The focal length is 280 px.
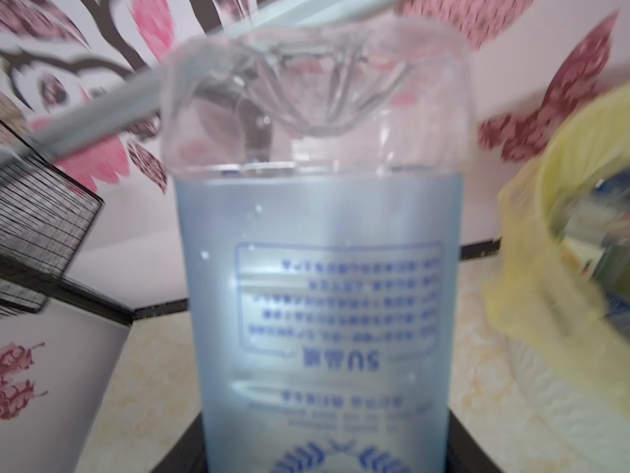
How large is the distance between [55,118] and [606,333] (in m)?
0.524

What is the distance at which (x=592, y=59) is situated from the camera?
281mm

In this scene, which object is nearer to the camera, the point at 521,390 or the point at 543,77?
the point at 543,77

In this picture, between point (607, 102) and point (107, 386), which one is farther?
point (107, 386)

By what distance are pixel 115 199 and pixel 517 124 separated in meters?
0.600

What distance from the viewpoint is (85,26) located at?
259 mm

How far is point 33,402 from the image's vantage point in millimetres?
581

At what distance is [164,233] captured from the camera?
518mm

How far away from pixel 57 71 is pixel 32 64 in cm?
2.1

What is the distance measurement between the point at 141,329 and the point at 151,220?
1.129 ft

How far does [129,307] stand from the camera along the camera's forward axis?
75.3cm

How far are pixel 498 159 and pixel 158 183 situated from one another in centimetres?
50.9

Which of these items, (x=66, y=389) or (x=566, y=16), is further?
(x=66, y=389)

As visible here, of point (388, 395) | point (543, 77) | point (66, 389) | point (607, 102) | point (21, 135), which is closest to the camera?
point (388, 395)

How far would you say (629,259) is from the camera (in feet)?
0.765

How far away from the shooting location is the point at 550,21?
0.833 ft

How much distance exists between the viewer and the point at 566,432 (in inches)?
11.76

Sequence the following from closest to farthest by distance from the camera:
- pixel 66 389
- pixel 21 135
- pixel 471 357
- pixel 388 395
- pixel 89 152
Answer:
pixel 388 395 → pixel 21 135 → pixel 89 152 → pixel 471 357 → pixel 66 389

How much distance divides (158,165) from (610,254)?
20.08 inches

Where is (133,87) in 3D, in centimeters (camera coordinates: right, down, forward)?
(-18.9, -14.6, 28.5)

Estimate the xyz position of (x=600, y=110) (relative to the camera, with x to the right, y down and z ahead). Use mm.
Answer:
(218, -90, 198)

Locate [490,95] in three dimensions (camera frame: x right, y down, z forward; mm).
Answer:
(211, -159, 315)

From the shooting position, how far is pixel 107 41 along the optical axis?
0.268 meters
